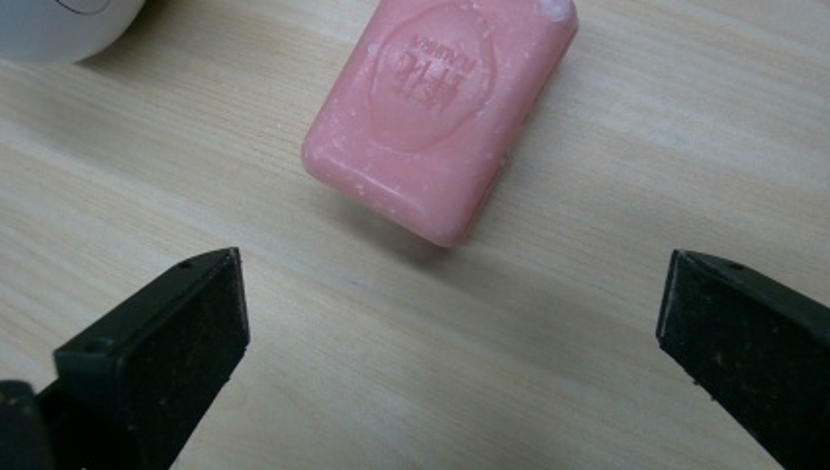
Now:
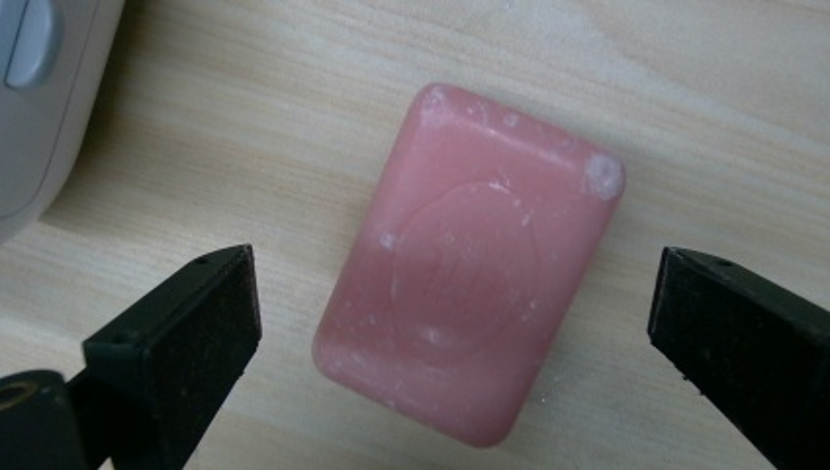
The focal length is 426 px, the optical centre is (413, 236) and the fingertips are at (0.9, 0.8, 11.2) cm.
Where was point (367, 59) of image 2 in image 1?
out of view
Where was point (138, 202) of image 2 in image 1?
[181, 62]
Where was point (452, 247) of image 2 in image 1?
[425, 54]
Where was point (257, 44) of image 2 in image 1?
out of view
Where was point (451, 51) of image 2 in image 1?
out of view
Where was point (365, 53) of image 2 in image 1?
out of view
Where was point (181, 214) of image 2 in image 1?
[214, 72]
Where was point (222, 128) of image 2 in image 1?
[258, 5]
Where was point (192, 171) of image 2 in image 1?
[229, 38]
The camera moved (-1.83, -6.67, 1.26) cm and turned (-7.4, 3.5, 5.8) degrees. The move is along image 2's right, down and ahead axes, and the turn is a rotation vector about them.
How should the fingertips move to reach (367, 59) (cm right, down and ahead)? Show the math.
Match in image 1: out of view, so can't triangulate
Estimated depth ≈ 12.6 cm
Right of the camera = (x - centre x) * depth / focal length = (367 - 413) * 12.6 / 426 = -1.4 cm
Down from the camera = (y - centre y) * depth / focal length = (59 - 236) * 12.6 / 426 = -5.2 cm
From the fingertips = (right, down, depth) - fingertips = (-1.4, -5.2, 12.6) - (0.9, 0.8, 11.2) = (-2.3, -6.0, 1.4) cm
Is that point where the fingertips would close? no
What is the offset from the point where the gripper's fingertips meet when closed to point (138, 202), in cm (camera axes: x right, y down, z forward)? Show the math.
Match in image 1: (181, 62)
Lens distortion: small
Corrected for the turn = (181, 62) rotated by (7.4, -3.5, -5.8) degrees = (109, 14)
Disparity in y = 14 - 202 = -188 px
Pixels from centre = 14 - 236 = -222 px
Depth = (focal length * move down - pixels from centre * move ahead) / disparity = (426 * (-6.67) - (-222) * 1.26) / (-188) = (-2841.42 - (-279.72)) / (-188) = -2561.7 / (-188) = 13.6 cm
Right of the camera = (x - centre x) * depth / focal length = (138 - 413) * 13.6 / 426 = -8.8 cm
Down from the camera = (y - centre y) * depth / focal length = (202 - 236) * 13.6 / 426 = -1.1 cm
From the fingertips = (right, down, depth) - fingertips = (-8.8, -1.1, 13.6) - (0.9, 0.8, 11.2) = (-9.7, -1.9, 2.4) cm
Is that point where the fingertips would close? no
